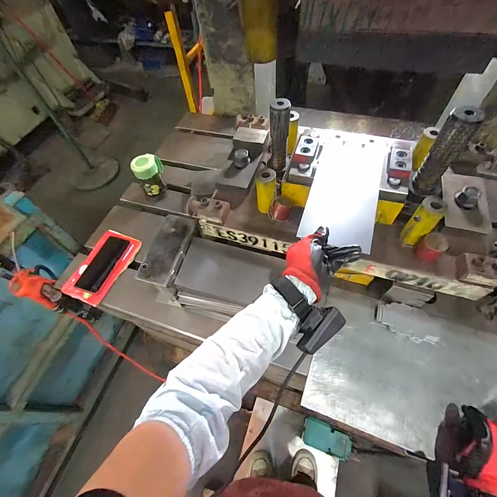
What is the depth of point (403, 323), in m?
0.543
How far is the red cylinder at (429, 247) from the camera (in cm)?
48.3
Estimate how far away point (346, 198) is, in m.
0.493
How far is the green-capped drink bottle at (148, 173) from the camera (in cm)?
76.2
